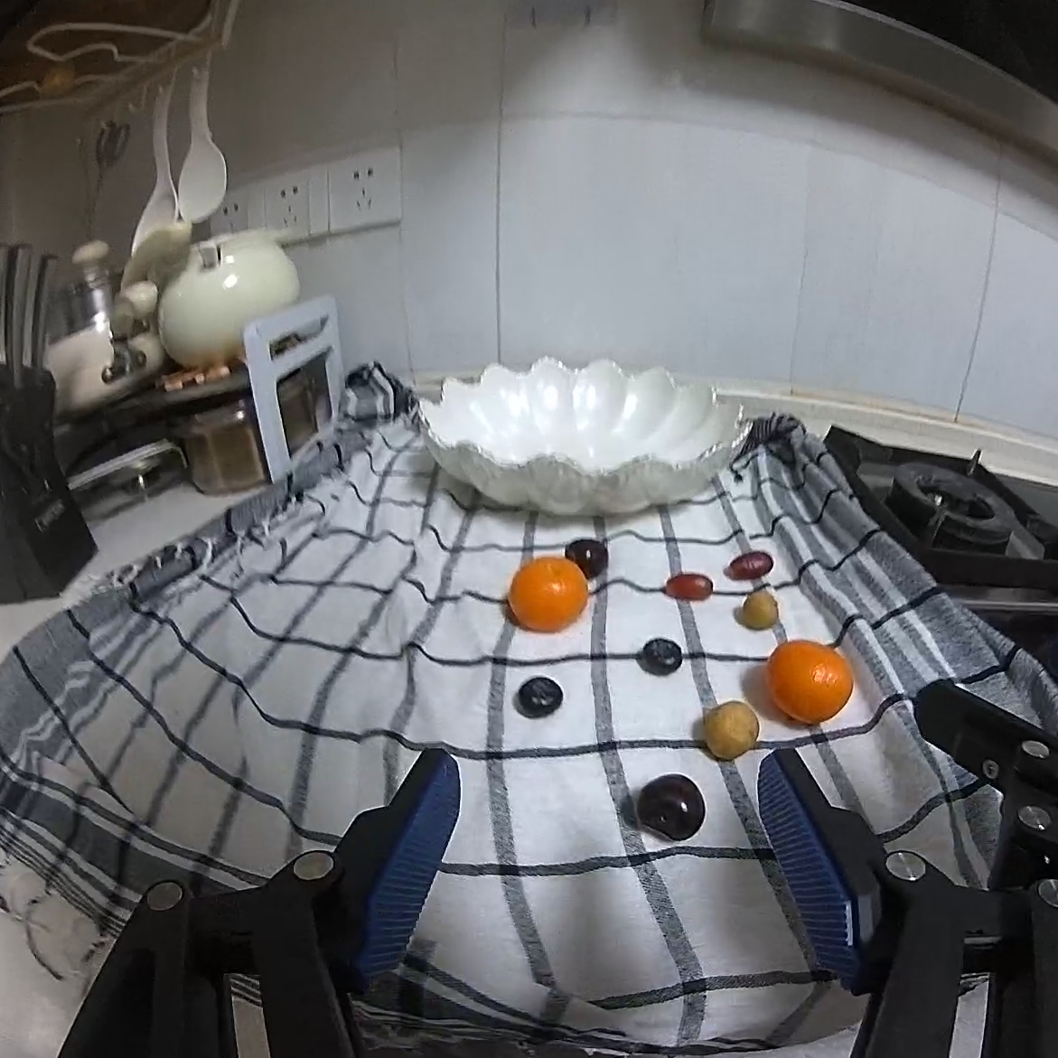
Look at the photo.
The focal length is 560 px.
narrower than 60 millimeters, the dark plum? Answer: Yes.
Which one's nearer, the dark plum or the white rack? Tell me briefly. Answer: The dark plum is closest.
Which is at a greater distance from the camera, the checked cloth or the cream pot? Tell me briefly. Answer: I'd go with the cream pot.
